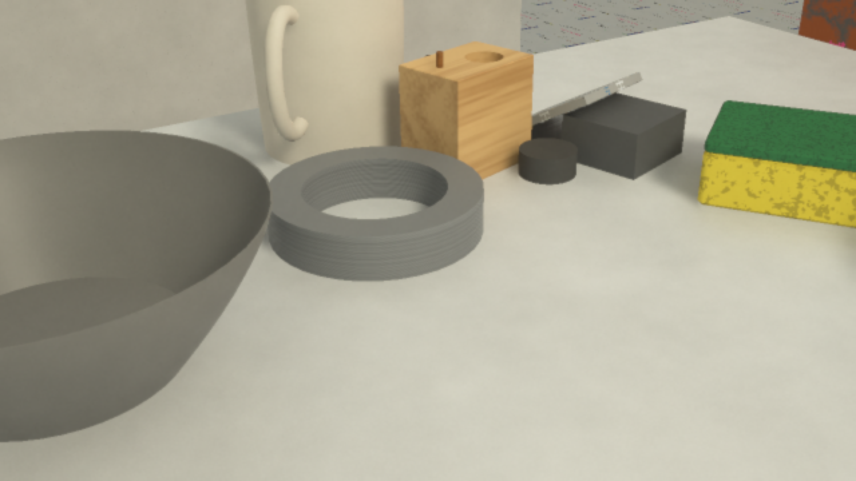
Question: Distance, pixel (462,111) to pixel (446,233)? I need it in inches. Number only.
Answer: 3.8

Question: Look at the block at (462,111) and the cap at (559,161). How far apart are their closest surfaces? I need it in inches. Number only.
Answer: 0.2

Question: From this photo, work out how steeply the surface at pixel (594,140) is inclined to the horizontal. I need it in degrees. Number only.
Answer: 90

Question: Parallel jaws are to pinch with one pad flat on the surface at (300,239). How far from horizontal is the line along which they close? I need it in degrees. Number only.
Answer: 0

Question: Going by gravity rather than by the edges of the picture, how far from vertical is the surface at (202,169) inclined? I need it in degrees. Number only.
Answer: 27

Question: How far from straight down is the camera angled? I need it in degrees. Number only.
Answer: 63

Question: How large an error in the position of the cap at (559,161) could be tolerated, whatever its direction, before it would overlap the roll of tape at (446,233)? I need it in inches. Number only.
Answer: 1.8

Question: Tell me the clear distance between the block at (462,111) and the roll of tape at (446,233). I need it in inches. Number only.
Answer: 0.3

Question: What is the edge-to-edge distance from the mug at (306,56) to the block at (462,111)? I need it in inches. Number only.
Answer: 0.7

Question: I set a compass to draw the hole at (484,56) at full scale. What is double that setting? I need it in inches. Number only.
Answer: 0.9

